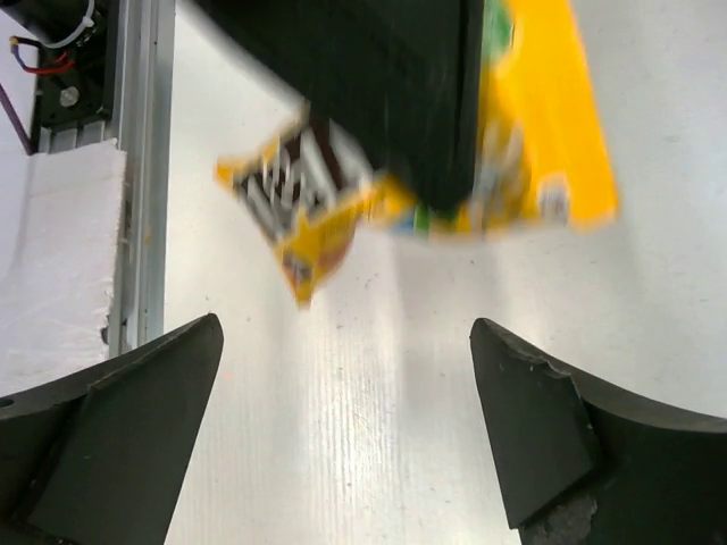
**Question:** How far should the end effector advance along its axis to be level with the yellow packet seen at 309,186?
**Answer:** ~2cm

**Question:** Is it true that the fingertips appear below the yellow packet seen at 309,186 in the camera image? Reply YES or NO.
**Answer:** YES

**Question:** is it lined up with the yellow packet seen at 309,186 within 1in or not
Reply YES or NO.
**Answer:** NO

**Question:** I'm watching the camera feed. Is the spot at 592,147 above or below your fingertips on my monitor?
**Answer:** above

